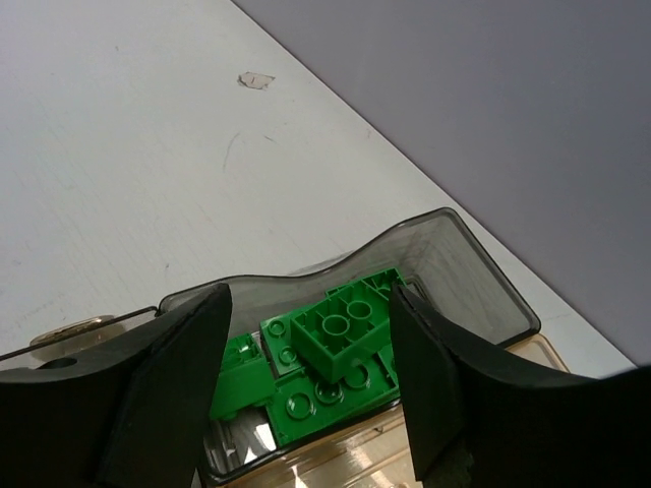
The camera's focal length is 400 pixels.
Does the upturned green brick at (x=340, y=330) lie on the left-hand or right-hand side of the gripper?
Right

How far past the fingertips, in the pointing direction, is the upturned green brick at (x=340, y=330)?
About 1.1 centimeters

